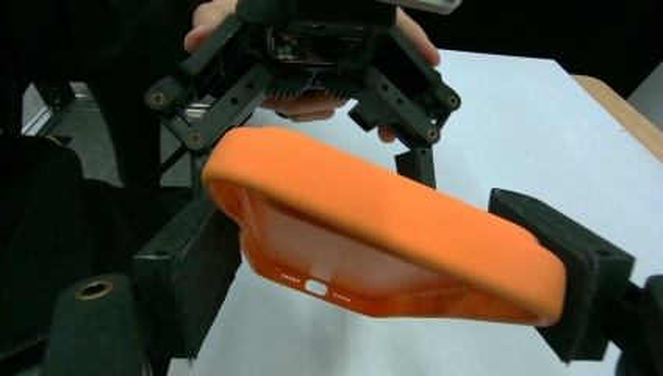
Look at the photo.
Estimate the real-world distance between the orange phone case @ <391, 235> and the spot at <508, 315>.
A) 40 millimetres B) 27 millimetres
A
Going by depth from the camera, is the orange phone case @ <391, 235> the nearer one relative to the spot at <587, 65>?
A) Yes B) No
A
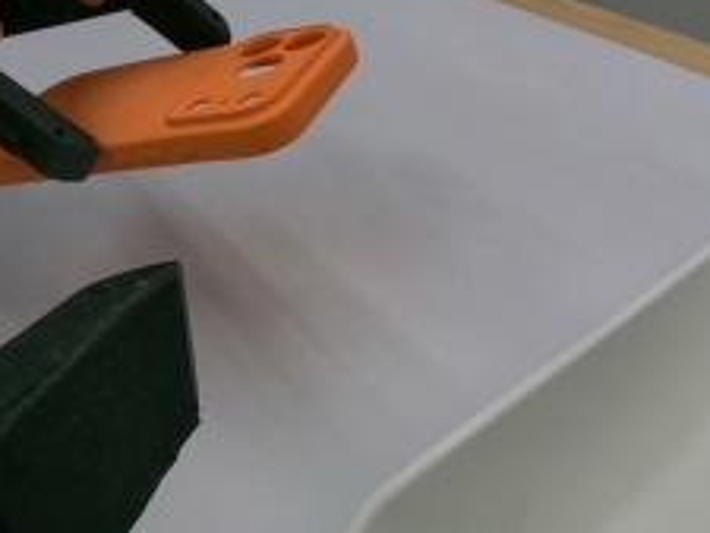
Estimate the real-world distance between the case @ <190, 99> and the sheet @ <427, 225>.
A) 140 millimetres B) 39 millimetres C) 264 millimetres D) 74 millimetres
A
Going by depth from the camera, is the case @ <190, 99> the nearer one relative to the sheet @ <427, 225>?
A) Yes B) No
A
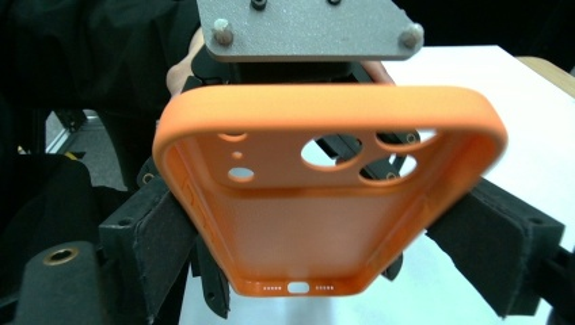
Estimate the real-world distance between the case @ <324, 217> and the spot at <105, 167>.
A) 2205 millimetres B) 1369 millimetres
B
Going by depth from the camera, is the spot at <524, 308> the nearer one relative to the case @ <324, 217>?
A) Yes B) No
A
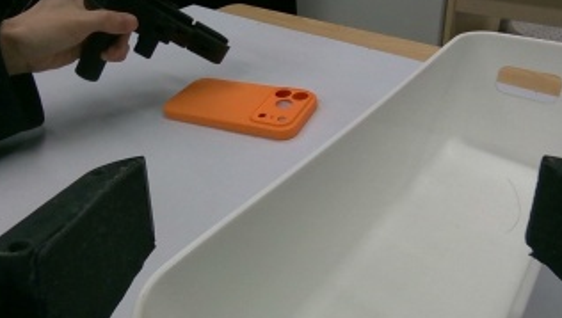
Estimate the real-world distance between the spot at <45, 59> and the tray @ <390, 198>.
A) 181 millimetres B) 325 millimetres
B
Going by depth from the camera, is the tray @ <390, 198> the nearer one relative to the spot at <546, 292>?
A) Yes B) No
B
